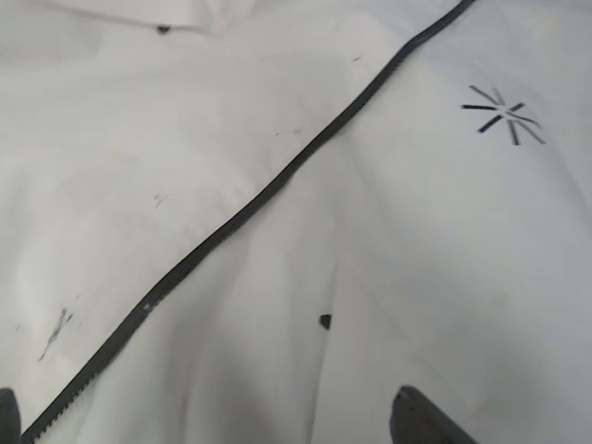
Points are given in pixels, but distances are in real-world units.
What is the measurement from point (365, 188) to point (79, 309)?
18.0 cm

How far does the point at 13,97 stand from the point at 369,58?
22.9 cm

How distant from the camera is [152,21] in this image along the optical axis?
0.742 feet

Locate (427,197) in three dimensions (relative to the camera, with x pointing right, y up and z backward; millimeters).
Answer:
(78, 16, -279)

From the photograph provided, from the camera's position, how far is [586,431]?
0.796ft

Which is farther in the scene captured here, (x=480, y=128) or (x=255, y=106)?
(x=480, y=128)

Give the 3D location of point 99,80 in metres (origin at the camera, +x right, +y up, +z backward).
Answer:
(-0.111, 0.075, -0.207)

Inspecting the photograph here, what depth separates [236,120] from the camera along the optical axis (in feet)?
0.81

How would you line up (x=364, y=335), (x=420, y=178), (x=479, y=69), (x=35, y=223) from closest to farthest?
1. (x=35, y=223)
2. (x=364, y=335)
3. (x=420, y=178)
4. (x=479, y=69)

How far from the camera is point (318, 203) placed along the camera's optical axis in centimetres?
25.5

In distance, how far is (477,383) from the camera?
25.0 centimetres

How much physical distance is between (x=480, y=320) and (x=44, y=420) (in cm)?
23.3

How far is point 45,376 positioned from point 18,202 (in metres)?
0.08

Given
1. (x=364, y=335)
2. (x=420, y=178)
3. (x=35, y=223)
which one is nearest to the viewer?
(x=35, y=223)

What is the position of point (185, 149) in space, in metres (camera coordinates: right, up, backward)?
(-0.065, 0.040, -0.224)

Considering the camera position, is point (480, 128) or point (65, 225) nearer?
point (65, 225)

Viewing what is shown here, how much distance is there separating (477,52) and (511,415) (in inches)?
8.87

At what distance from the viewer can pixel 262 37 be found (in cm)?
26.9

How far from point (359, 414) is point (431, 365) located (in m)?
0.05

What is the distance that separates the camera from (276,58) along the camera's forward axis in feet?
0.89

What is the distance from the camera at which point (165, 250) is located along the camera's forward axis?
0.20m

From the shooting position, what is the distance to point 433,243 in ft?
0.88

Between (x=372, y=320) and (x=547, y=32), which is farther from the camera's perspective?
(x=547, y=32)
